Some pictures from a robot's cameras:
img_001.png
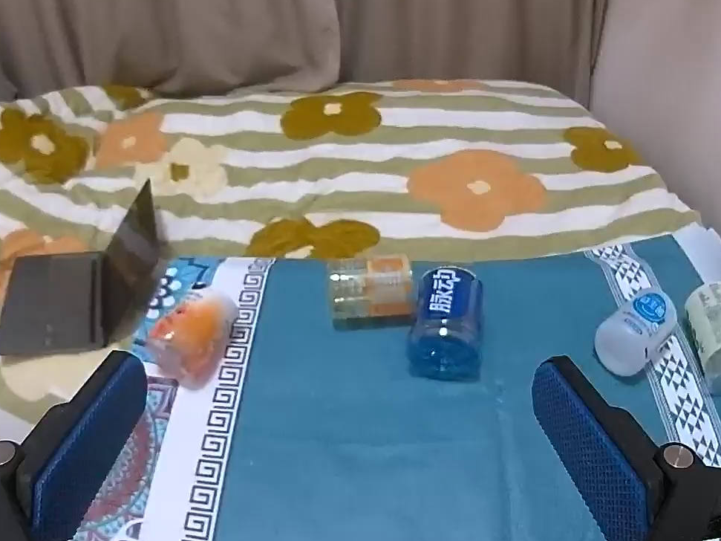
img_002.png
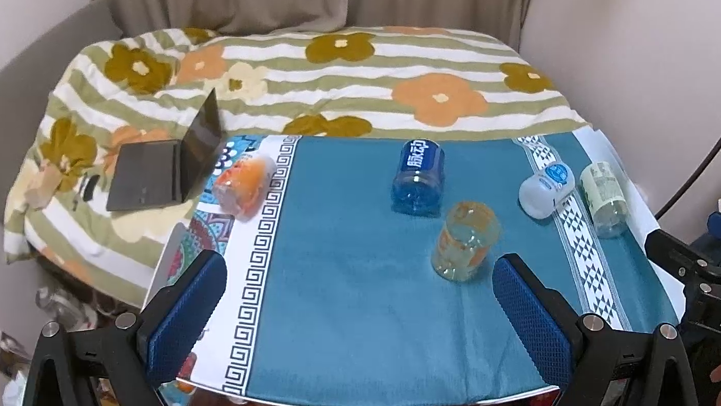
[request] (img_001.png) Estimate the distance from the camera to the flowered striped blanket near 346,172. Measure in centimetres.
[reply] Approximately 98.6 cm.
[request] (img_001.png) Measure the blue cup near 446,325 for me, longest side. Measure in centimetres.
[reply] I make the blue cup near 446,325 about 10.3 cm.
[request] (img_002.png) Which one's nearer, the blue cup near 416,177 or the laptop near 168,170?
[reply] That's the blue cup.
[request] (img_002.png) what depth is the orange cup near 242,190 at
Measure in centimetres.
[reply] The depth is 38.3 cm.
